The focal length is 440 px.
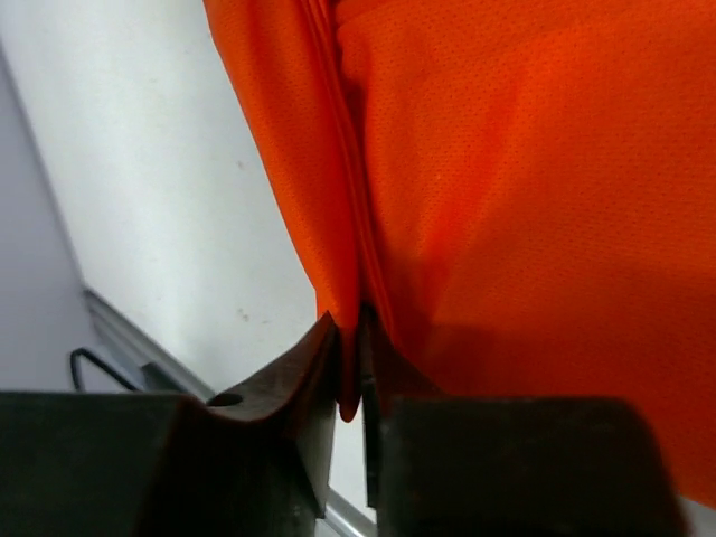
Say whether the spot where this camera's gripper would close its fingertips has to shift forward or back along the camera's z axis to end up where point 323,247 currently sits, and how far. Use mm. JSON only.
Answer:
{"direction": "back", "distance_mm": 22}

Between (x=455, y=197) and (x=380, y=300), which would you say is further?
(x=380, y=300)

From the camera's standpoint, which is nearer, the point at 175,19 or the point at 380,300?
the point at 380,300

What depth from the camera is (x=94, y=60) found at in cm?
26.5

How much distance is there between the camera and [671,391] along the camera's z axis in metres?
0.09

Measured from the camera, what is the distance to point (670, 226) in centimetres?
8.3

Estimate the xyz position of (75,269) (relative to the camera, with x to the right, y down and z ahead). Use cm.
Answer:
(-34.8, 0.3, 52.0)

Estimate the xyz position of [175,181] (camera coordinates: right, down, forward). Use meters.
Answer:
(-0.105, -0.046, 0.239)

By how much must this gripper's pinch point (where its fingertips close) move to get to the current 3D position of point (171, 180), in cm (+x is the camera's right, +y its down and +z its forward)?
(-10.3, -6.6, 9.3)

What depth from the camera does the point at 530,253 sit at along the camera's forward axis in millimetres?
102

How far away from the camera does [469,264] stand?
0.374 ft

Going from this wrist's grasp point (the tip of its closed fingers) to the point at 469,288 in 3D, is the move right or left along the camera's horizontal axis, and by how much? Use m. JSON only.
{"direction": "right", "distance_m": 0.032}

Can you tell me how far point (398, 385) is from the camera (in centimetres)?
8.4

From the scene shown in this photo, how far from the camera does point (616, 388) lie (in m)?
0.10

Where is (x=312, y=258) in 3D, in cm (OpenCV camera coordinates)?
(-1.6, -0.2, 12.9)

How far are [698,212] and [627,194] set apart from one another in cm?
1.2

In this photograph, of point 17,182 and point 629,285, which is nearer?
point 629,285

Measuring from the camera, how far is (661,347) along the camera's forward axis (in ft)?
0.30

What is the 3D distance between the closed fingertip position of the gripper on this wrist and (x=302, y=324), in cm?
5.1

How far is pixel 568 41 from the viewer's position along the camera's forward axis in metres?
0.08

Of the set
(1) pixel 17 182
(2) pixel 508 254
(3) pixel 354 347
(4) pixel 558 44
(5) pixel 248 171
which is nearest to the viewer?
(4) pixel 558 44

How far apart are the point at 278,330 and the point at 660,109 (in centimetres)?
17.5

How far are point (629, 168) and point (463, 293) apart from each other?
50 mm

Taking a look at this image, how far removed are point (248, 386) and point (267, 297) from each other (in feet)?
0.41

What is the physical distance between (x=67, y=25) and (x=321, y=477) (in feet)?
1.05

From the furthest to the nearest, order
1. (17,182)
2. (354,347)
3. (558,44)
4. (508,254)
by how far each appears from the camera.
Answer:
(17,182) → (354,347) → (508,254) → (558,44)

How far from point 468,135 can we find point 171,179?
7.55 inches
